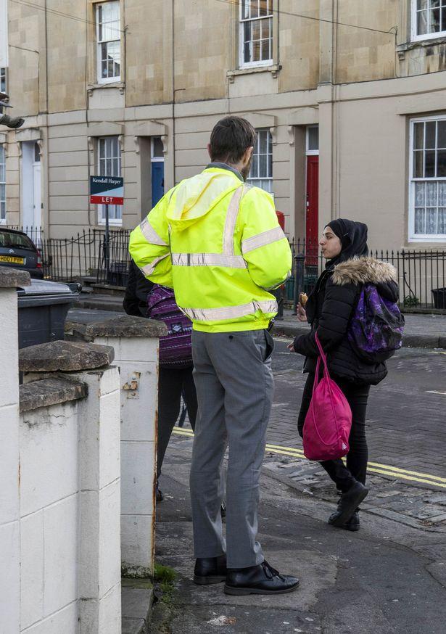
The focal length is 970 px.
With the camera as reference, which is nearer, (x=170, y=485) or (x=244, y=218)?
(x=244, y=218)

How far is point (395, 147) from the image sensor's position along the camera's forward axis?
1888 centimetres

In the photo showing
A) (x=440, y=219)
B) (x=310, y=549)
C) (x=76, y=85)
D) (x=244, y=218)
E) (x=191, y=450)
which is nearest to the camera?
(x=244, y=218)

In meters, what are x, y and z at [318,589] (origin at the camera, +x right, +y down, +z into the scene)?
(0.45, 1.30, 4.60)

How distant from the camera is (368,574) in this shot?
486cm

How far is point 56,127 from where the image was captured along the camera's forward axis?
2628 cm

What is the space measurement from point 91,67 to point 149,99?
7.77 feet

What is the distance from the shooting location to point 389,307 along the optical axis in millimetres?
5652

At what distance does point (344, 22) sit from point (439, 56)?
2.32 meters

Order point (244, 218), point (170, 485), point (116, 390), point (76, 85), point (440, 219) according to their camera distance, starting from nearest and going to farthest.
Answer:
point (116, 390)
point (244, 218)
point (170, 485)
point (440, 219)
point (76, 85)

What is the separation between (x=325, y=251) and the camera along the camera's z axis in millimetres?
5859

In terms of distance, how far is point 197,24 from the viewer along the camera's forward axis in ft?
73.3

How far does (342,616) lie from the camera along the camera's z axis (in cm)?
429

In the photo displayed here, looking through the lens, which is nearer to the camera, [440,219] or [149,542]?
[149,542]

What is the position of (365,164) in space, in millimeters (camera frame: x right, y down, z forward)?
(2860, -3056, 19328)

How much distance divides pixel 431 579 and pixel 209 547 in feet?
3.71

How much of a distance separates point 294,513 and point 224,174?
2524mm

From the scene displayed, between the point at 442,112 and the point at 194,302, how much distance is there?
15.0m

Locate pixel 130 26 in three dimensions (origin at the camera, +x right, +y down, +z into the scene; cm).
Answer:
(-230, -718, 2388)

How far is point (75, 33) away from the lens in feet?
83.6

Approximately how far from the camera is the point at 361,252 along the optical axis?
19.1ft

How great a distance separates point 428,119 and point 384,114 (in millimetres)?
883

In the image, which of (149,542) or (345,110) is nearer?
(149,542)
